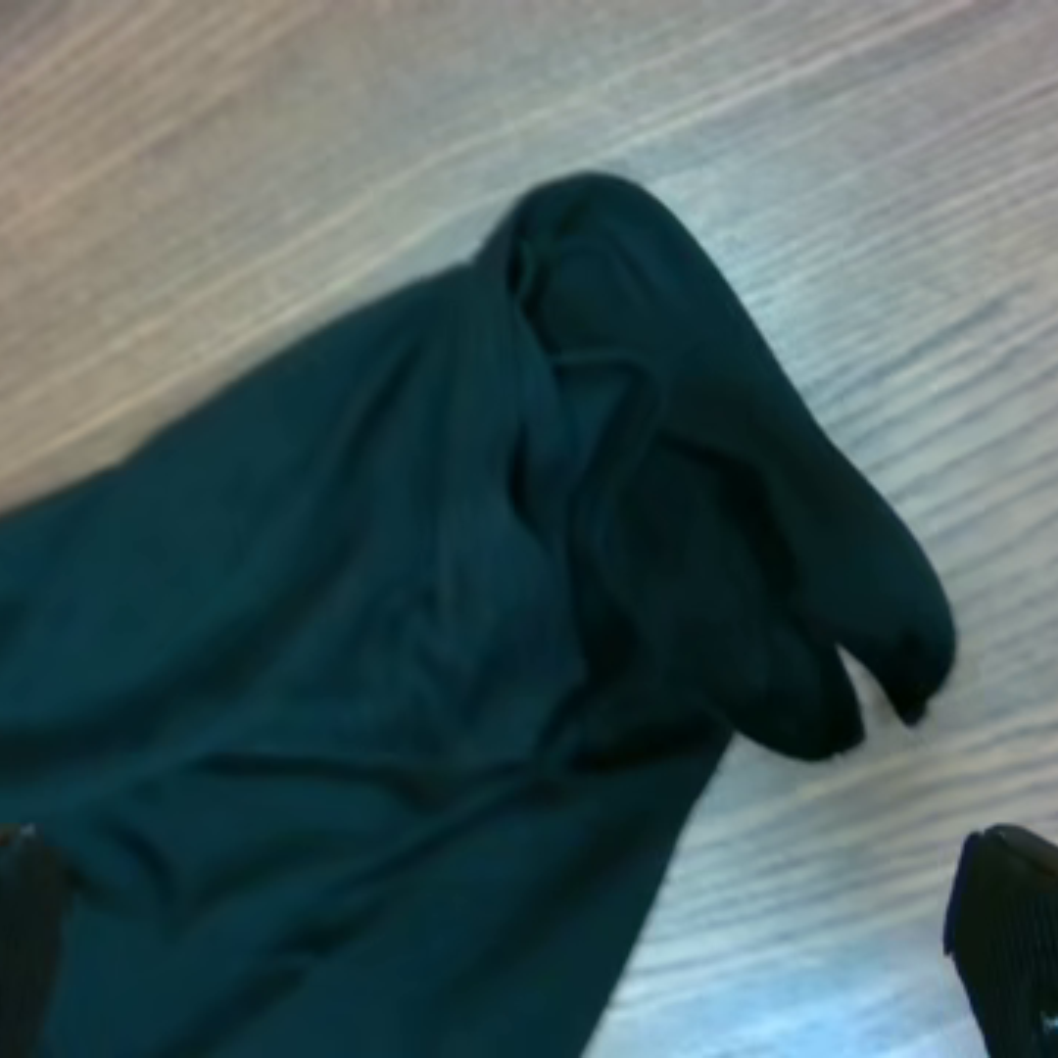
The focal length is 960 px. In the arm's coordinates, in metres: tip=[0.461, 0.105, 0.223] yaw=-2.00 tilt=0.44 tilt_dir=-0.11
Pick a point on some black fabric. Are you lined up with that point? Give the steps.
Black fabric: pixel (354, 662)
Spot straight below the gripper: (603, 637)
Gap right in the picture ≈ -0.083 m
Gap up in the picture ≈ -0.013 m
Picture right, in the arm's axes = (cos(yaw), sin(yaw)) = (cos(-2.00), sin(-2.00)) = (-0.416, -0.909)
Picture up, in the arm's axes = (-sin(yaw), cos(yaw)) = (0.909, -0.416)
Move = gap right × picture right + gap up × picture up = -0.083 × (-0.416, -0.909) + (-0.013) × (0.909, -0.416) = (0.023, 0.081) m
Goal = tip + move = (0.461, 0.105) + (0.023, 0.081) = (0.484, 0.186) m
Distance to move = √(0.023² + 0.081²) = 0.084 m
Lined up (within 0.02 m)? 0.084 ≥ 0.02, so no
